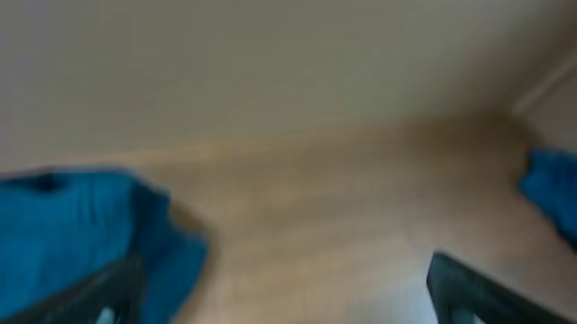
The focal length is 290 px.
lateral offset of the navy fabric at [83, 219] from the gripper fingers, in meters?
left 0.228

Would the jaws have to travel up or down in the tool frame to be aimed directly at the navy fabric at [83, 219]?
down

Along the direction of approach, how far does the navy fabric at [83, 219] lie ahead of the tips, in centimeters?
18.9

